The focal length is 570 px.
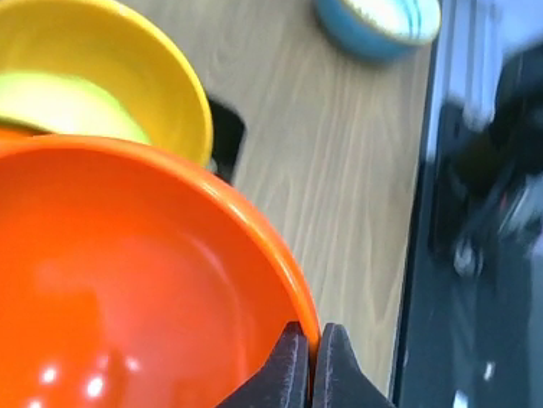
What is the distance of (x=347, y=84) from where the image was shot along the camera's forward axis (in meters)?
0.525

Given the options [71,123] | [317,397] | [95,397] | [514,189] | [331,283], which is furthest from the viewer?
[514,189]

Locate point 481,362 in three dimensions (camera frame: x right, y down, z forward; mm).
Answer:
(166, 125, 420)

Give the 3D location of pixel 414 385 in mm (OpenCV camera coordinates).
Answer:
(102, 130, 385)

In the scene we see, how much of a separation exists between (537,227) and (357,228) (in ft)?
0.712

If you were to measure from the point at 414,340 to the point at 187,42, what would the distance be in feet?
0.952

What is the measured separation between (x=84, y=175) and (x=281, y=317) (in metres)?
0.061

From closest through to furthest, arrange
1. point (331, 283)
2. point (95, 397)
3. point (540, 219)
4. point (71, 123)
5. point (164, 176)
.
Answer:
point (164, 176)
point (95, 397)
point (71, 123)
point (331, 283)
point (540, 219)

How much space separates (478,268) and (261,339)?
0.359 metres

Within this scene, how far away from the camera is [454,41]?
2.104 feet

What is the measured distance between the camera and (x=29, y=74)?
0.268 meters

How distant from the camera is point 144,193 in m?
0.152

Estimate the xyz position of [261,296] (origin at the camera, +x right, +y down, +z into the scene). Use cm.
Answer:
(-0.3, 2.5, 15.3)

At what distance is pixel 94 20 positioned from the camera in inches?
10.99

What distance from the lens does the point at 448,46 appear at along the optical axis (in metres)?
0.631

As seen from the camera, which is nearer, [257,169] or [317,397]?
[317,397]

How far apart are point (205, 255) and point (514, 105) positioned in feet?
1.102

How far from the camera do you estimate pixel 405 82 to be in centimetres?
56.4

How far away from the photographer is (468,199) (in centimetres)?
48.8

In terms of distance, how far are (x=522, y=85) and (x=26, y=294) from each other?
14.73 inches

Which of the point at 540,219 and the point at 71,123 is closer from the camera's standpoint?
the point at 71,123

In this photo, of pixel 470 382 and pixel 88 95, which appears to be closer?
pixel 88 95

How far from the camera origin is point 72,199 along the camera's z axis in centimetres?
15.6
